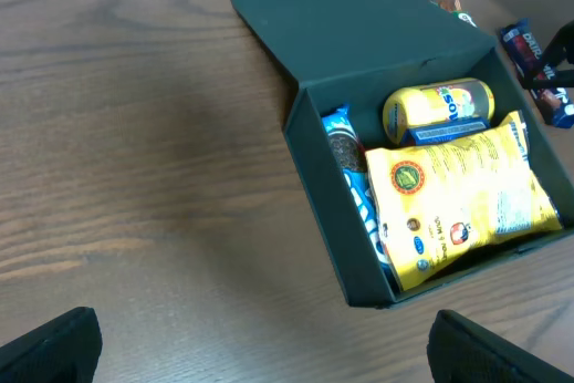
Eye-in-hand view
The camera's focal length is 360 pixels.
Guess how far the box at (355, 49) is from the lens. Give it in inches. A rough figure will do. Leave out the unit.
13

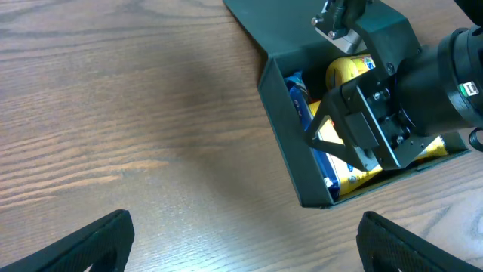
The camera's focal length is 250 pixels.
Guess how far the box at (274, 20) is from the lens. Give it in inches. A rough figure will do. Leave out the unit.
14

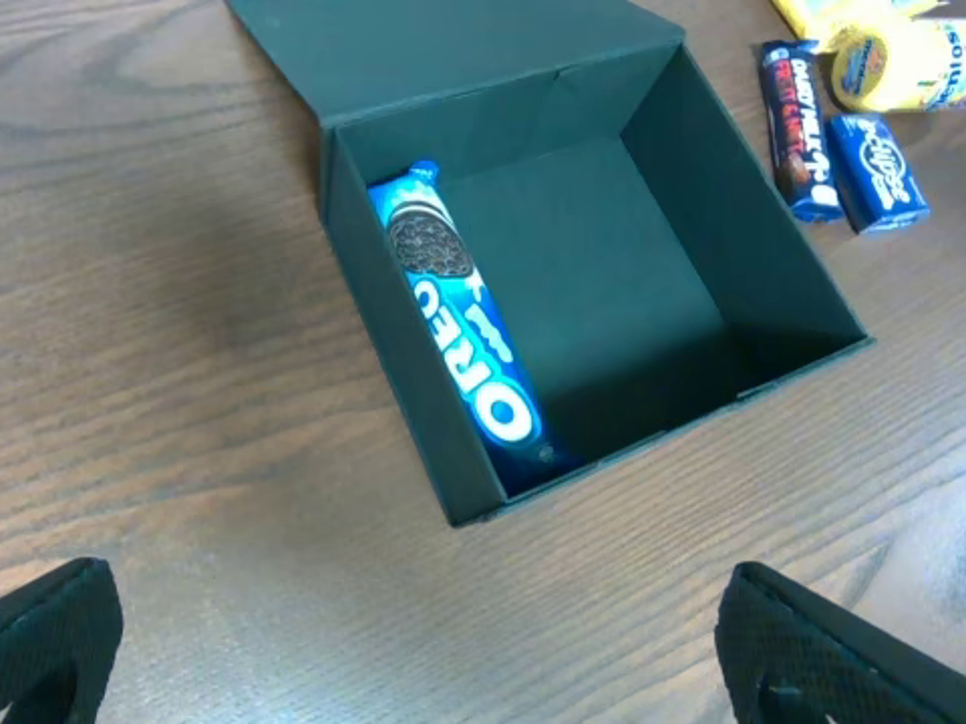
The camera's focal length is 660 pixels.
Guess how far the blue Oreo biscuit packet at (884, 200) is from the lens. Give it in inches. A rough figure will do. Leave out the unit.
16

